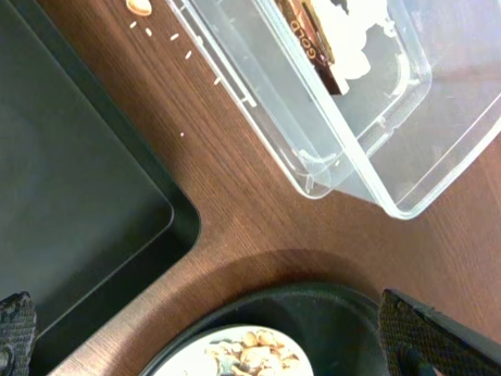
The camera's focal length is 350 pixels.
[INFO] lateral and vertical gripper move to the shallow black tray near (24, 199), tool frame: 131 millimetres left; 46 millimetres down
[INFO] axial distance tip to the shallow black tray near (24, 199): 148 millimetres
